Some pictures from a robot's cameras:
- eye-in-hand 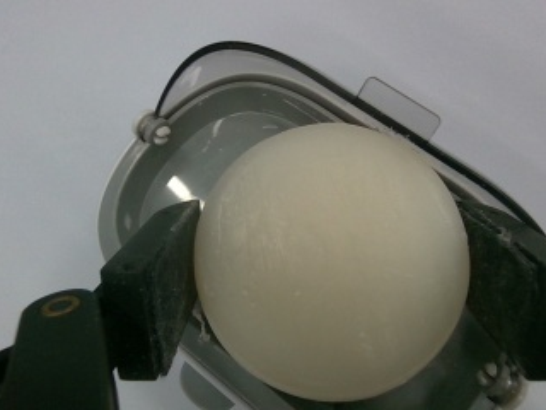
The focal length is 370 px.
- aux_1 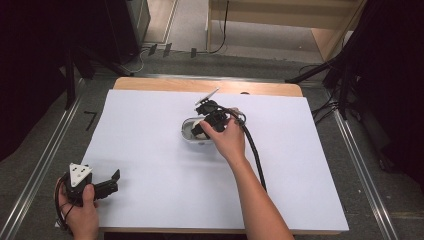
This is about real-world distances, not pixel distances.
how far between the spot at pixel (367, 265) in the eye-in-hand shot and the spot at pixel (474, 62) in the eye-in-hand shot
It's about 4.7 inches.
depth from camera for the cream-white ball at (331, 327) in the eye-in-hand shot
3.0 inches or so.
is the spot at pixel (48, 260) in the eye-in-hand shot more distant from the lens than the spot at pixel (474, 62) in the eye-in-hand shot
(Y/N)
Y
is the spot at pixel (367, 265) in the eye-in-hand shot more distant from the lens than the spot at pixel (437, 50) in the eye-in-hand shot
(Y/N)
N
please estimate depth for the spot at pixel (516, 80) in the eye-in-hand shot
It's about 5.6 inches away.
